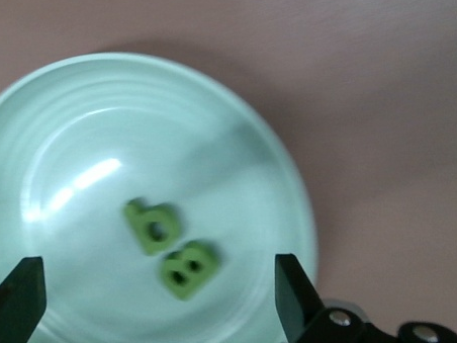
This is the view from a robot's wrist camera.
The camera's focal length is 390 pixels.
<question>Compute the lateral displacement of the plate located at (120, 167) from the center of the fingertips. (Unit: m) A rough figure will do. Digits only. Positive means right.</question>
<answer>-0.03</answer>
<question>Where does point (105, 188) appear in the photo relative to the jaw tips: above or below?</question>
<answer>above</answer>
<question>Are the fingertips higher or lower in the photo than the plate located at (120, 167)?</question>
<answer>lower</answer>
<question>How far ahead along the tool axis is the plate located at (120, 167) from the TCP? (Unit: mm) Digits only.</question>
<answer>62</answer>
